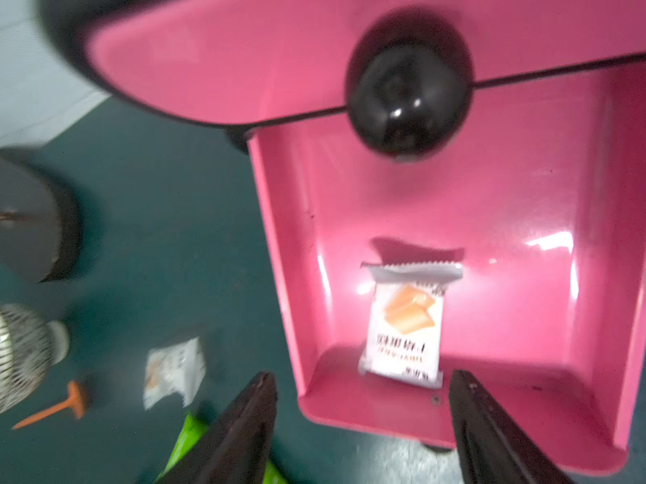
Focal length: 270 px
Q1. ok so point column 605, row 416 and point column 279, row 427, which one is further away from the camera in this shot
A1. point column 279, row 427

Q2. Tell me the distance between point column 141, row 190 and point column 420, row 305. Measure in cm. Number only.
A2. 34.2

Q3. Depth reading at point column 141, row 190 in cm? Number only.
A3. 34.6

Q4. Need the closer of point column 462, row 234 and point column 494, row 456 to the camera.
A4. point column 494, row 456

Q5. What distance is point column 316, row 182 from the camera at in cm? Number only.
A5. 17.0

